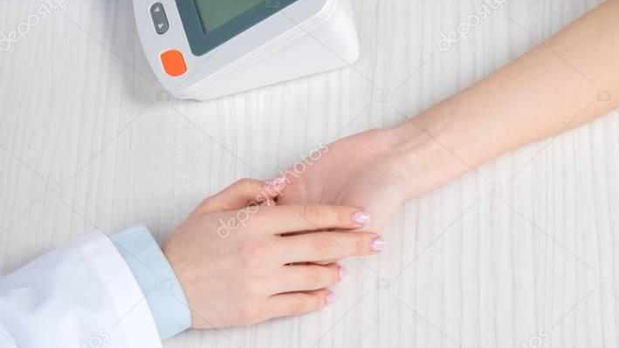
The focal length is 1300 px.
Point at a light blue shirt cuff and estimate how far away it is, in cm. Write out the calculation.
Position in the image: (154, 279)
Opposite edges: (127, 228), (181, 331)
Size in the image = sqrt((181 - 127)^2 + (331 - 228)^2) = 116 px
Real size ≈ 7.9 cm
Distance from the camera = focal length * real size / size in the image = 1300 * 7.9 / 116 = 88.5 cm
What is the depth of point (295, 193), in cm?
93.2
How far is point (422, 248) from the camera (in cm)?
90.6
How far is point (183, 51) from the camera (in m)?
0.943
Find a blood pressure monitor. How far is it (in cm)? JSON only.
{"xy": [244, 5], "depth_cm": 94.1}
